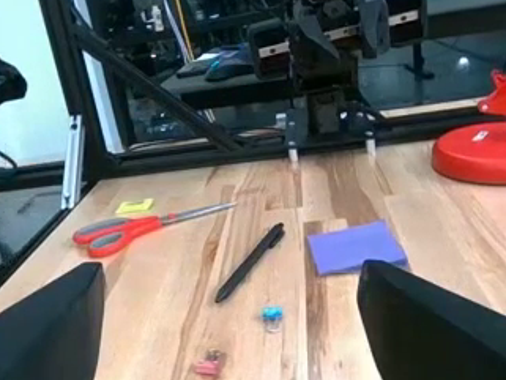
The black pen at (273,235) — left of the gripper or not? No.
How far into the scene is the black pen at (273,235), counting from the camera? About 52.1 cm.
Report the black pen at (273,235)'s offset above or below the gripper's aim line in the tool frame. 16.5 cm down.
